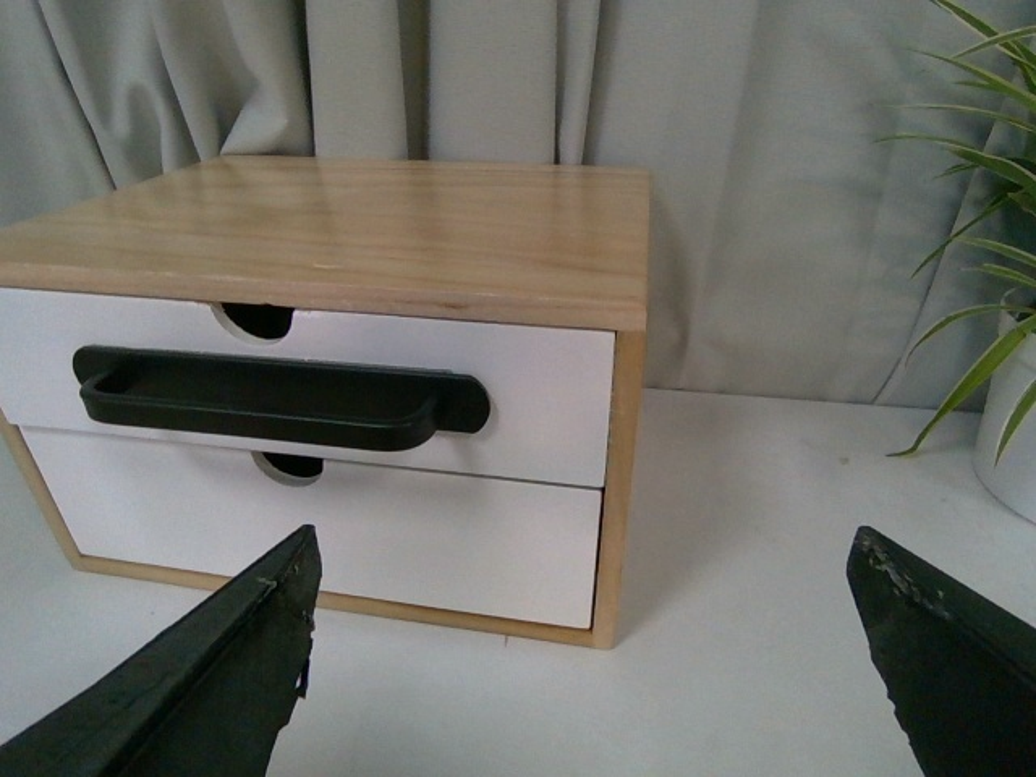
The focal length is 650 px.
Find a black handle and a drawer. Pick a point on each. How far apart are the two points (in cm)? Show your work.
Black handle: at (277, 397), depth ≈ 28.8 cm
Drawer: at (543, 397), depth ≈ 27.8 cm
Offset in the image plane ≈ 11.8 cm
Depth offset = 28.8 − 27.8 = 1.0 cm
Straight-line distance = √(offset in the image plane² + depth offset²) = √(11.8² + 1.0²) = 11.8 cm
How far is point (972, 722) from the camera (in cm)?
7.6
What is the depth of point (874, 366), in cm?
56.0
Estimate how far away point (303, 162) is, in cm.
49.9
